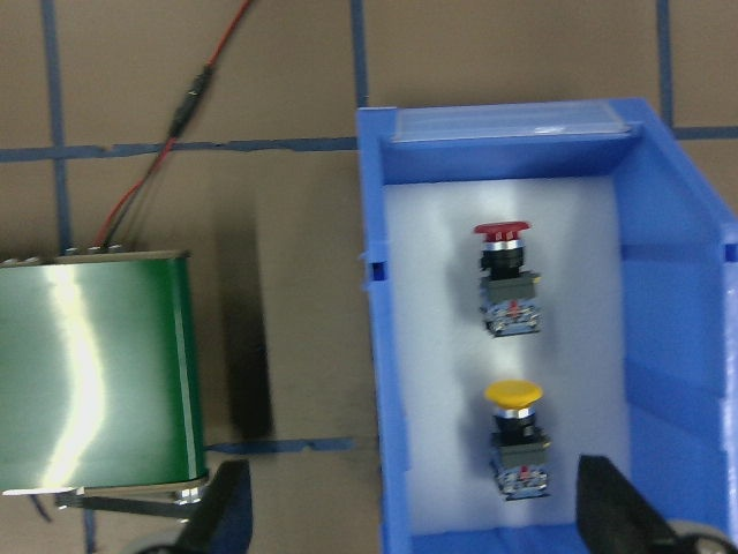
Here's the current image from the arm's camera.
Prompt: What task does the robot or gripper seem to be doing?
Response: It seems to be picking push-button switches out of a bin or placing them in it.

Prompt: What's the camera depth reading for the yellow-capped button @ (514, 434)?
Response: 38.5cm

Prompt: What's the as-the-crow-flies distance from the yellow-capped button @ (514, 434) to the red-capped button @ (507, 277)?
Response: 11.3cm

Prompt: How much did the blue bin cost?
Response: The photo can't show what the bin cost.

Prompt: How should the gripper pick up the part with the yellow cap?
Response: Grip its body gently from the sides, without pressing the cap.

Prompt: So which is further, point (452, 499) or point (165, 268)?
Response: point (452, 499)

